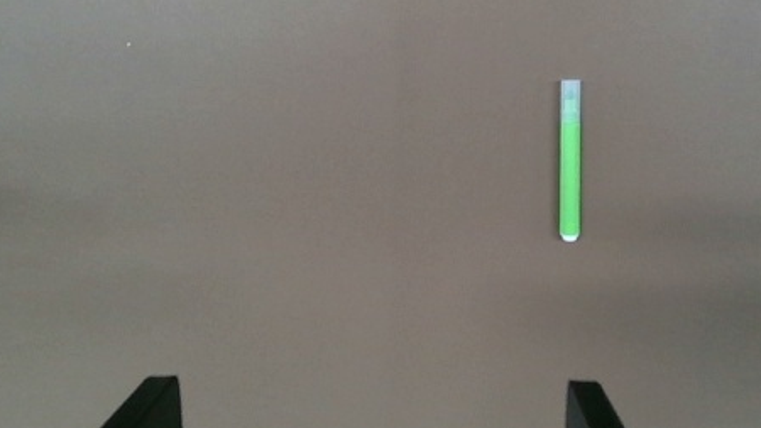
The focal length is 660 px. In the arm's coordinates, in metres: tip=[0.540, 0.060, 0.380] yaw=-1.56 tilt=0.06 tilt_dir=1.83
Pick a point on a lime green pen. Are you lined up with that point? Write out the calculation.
Lime green pen: pixel (569, 87)
Going straight down, the gripper lands at: (436, 168)
Error right in the picture ≈ 0.108 m
Error up in the picture ≈ 0.067 m
Picture right, in the arm's axes = (cos(yaw), sin(yaw)) = (cos(-1.56), sin(-1.56)) = (0.011, -1.000)
Picture up, in the arm's axes = (-sin(yaw), cos(yaw)) = (1.000, 0.011)
Move = error right · picture right + error up · picture up = 0.108 · (0.011, -1.000) + 0.067 · (1.000, 0.011) = (0.068, -0.107) m
Goal = tip + move = (0.540, 0.060) + (0.068, -0.107) = (0.608, -0.047) m
Length of the move = √(0.068² + (-0.107)²) = 0.127 m
Lined up (within 0.02 m)? 0.127 ≥ 0.02, so no
